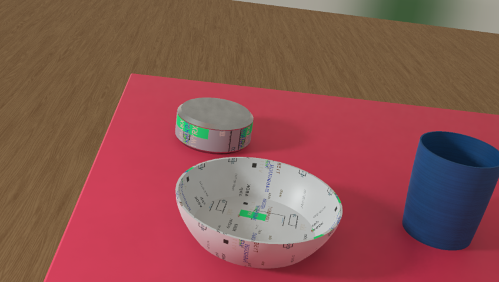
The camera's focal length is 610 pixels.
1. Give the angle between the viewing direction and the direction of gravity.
65 deg
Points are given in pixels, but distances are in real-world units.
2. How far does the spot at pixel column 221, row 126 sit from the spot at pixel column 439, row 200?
235 mm
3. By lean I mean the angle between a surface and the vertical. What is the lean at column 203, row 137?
0 deg
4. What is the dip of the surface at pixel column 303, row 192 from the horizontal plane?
64 deg
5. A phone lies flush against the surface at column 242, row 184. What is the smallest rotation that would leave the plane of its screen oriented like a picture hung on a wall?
31 deg
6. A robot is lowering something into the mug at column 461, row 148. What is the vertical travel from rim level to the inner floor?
80 mm
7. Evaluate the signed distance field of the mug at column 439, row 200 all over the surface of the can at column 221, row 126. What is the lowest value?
184 mm
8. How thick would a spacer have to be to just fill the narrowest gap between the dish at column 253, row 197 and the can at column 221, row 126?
70 mm
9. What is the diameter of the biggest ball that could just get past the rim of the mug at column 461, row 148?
70 mm
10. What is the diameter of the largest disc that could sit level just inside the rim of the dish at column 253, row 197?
138 mm
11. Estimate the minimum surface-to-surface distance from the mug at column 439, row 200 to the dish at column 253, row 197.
71 mm
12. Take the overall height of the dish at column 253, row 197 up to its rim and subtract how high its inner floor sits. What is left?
33 mm
